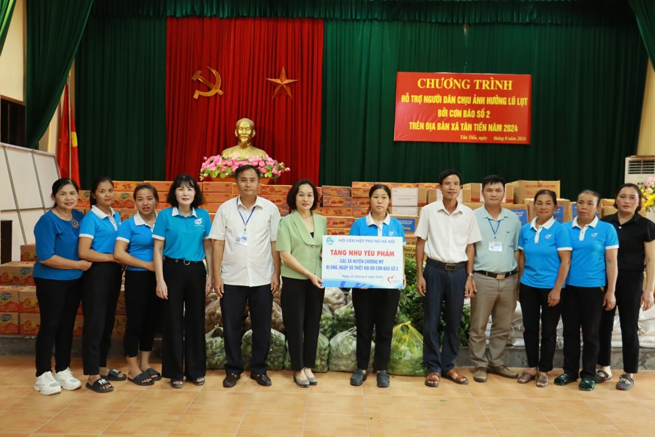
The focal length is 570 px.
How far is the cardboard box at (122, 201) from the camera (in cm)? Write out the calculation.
Edge pixels: (111, 205), (134, 205)
True size ≈ 28.0 cm
Size in pixels = 134 − 111 = 23 px
Distance from the camera = focal length × true size / size in pixels = 570 × 28.0 / 23 = 693.9 cm
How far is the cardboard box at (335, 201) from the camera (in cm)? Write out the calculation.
Edge pixels: (322, 201), (351, 202)
True size ≈ 38.3 cm
Size in pixels = √((351 − 322)² + (202 − 201)²) = 29 px
Distance from the camera = focal length × true size / size in pixels = 570 × 38.3 / 29 = 752.8 cm
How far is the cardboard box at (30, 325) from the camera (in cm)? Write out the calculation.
Edge pixels: (29, 313), (29, 335)
True size ≈ 16.7 cm
Size in pixels = 335 − 313 = 22 px
Distance from the camera = focal length × true size / size in pixels = 570 × 16.7 / 22 = 432.7 cm
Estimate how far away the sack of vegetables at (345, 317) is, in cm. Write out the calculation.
Edge pixels: (351, 302), (336, 332)
True size ≈ 25.0 cm
Size in pixels = √((351 − 336)² + (332 − 302)²) = 34 px
Distance from the camera = focal length × true size / size in pixels = 570 × 25.0 / 34 = 419.1 cm
